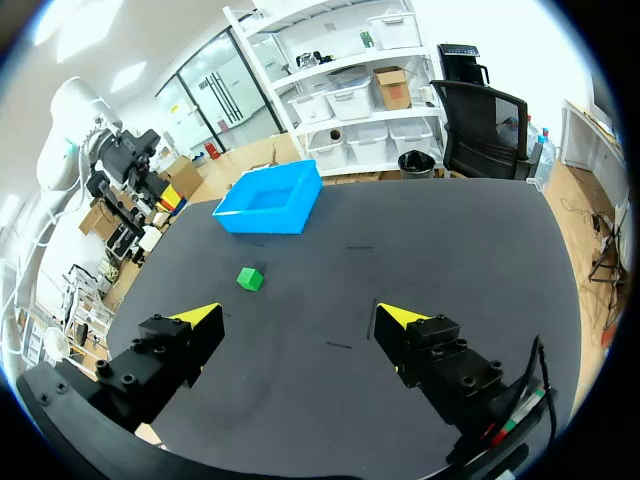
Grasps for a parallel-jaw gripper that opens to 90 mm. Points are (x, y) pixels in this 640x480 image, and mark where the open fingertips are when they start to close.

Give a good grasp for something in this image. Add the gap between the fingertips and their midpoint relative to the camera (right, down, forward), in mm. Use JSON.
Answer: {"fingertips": [[241, 293], [265, 270]], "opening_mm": 63, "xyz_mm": [-99, 88, 368]}

